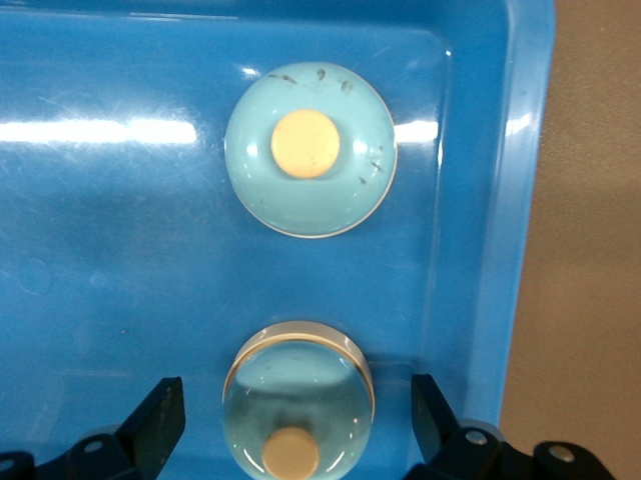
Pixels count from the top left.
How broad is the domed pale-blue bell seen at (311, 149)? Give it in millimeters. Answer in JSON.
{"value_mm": 56}
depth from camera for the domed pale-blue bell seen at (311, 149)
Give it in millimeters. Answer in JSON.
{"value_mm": 112}
